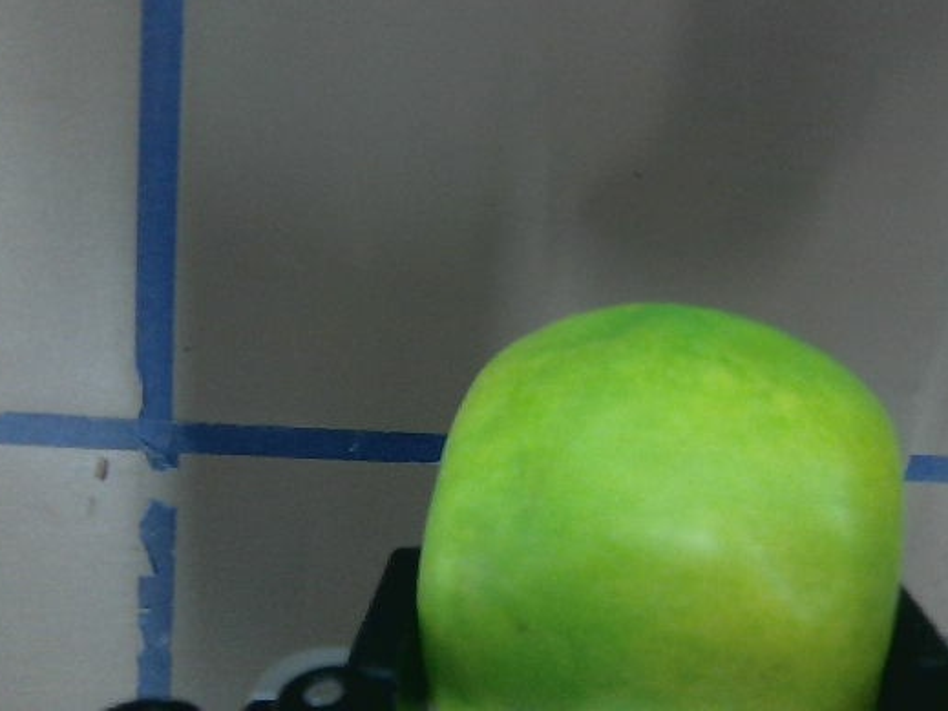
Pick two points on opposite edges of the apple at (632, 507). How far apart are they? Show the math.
Real size ≈ 9.1 cm
Edge pixels: (430, 507), (901, 507)
Apparent size = 901 - 430 = 471 px
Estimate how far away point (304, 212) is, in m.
0.23
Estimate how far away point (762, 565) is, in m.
0.14
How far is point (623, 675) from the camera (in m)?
0.13
